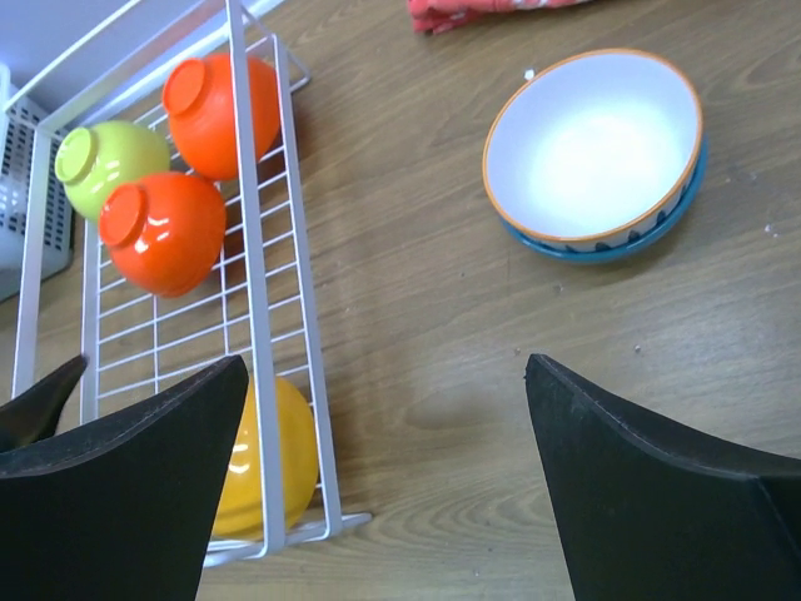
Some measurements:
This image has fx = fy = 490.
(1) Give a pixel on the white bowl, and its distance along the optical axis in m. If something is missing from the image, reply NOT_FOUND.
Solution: column 591, row 144, 0.27 m
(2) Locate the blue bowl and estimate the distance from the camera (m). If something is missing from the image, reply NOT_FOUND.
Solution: column 651, row 238, 0.25 m
